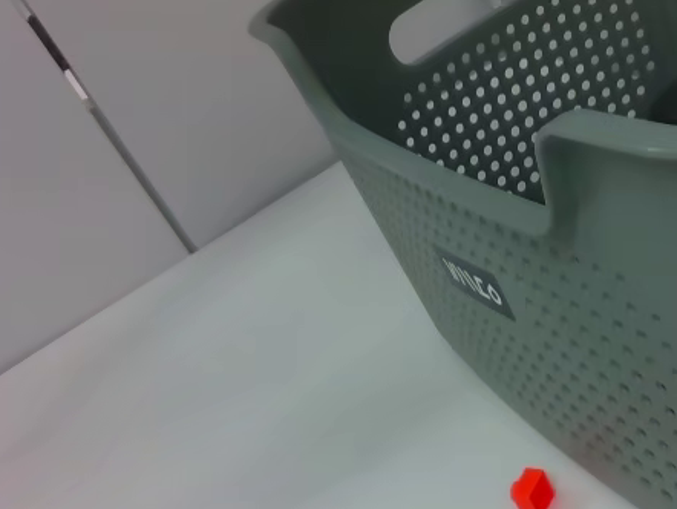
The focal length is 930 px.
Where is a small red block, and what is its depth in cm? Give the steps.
Location: (532, 491)
Endpoints: (516, 479), (548, 505)
Apparent size = √((548 - 516)² + (505 - 479)²) = 41 px
True size ≈ 1.8 cm
Depth = focal length · true size / apparent size = 930 · 1.8 / 41 = 40.8 cm
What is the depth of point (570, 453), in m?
0.388
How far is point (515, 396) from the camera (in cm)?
40.7
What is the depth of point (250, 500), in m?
0.483
